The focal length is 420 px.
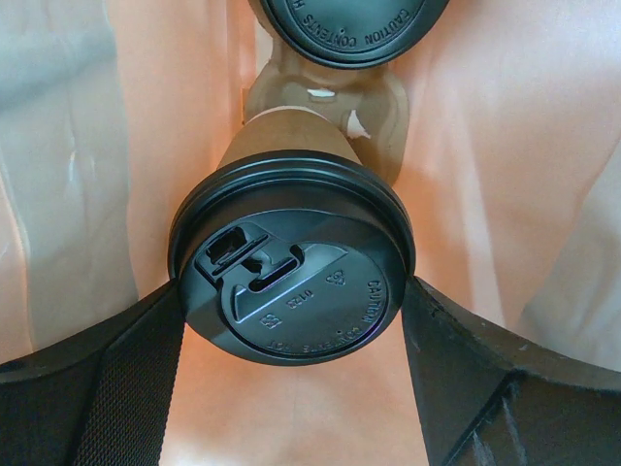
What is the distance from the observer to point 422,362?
0.403 feet

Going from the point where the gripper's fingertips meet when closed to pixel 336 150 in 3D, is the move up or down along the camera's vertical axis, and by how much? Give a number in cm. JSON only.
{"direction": "up", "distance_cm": 4.9}

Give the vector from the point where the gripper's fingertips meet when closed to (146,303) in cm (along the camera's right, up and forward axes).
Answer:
(-4.0, 0.0, -3.5)

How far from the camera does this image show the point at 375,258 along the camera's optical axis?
134 millimetres

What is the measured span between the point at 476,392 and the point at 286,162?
8.0 centimetres

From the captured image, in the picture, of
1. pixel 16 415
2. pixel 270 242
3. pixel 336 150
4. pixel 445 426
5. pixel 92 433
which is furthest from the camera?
pixel 336 150

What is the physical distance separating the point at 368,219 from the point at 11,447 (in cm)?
9.8

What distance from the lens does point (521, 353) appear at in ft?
0.271

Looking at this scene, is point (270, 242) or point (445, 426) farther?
point (270, 242)

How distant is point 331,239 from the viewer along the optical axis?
127 mm

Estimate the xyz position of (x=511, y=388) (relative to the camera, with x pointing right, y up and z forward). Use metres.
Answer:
(0.035, -0.027, 0.074)

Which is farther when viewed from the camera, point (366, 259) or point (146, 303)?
point (366, 259)

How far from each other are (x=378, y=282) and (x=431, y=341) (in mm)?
30

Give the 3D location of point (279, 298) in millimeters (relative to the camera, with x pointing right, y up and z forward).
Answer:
(-10, -22, 140)

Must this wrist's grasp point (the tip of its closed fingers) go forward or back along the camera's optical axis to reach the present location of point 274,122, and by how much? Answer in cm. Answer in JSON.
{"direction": "forward", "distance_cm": 3.4}

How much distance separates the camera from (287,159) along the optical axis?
12.8 centimetres

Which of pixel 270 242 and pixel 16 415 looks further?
pixel 270 242

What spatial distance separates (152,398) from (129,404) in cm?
1.6

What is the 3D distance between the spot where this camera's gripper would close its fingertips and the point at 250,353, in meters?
0.030

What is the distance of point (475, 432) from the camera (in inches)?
3.43

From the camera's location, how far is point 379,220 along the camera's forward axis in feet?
0.435

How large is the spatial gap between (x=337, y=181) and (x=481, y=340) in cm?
6.3

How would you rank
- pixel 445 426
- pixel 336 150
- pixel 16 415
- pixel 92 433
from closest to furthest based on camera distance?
1. pixel 16 415
2. pixel 92 433
3. pixel 445 426
4. pixel 336 150

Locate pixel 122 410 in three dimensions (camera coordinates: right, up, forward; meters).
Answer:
(-0.040, -0.038, 0.087)

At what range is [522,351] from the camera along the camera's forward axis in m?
0.084

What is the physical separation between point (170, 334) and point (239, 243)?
0.110 feet

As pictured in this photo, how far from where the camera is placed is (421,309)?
12.3cm
